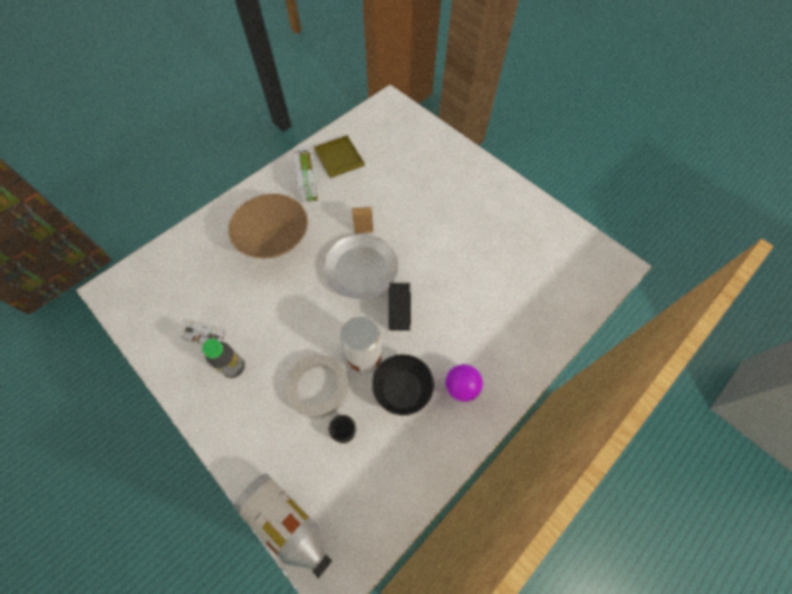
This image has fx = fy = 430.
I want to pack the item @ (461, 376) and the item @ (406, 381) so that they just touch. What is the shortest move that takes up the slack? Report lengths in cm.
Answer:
2 cm
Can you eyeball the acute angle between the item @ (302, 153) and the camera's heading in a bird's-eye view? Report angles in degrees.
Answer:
11 deg
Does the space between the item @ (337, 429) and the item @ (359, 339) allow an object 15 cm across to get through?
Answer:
nope
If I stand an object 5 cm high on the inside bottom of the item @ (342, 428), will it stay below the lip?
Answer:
nope
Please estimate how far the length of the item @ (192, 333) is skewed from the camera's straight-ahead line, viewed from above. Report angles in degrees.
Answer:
75 deg
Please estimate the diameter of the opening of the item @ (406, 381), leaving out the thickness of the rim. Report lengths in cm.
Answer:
10 cm
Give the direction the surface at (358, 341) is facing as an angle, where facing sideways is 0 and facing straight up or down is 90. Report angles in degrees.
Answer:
89 deg
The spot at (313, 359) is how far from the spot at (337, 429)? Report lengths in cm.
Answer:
13 cm
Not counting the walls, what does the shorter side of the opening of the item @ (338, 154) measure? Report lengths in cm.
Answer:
8 cm
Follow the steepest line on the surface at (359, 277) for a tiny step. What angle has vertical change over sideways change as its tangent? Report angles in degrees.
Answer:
0 deg
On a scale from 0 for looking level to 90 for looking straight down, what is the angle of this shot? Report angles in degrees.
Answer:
64 deg
